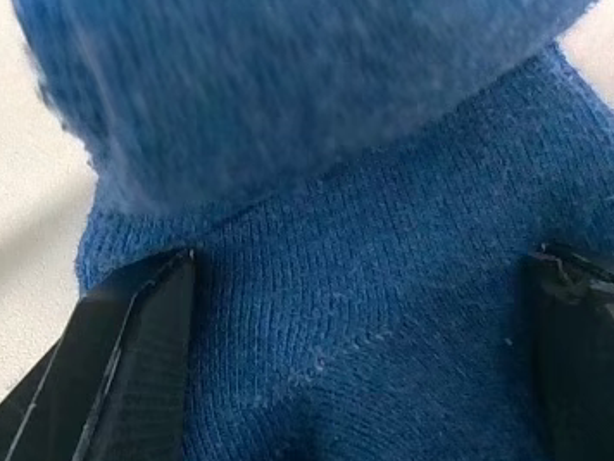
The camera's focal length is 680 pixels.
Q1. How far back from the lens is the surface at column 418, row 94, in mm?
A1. It's about 83 mm away.

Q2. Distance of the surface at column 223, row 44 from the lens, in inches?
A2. The camera is 2.4 in from the surface at column 223, row 44.

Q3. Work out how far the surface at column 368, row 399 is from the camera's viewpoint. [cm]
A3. 9.2 cm or so.

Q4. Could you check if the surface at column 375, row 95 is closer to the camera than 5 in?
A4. Yes

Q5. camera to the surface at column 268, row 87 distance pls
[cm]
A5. The depth is 6.7 cm.

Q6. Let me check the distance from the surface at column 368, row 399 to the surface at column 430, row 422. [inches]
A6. Roughly 0.3 in.

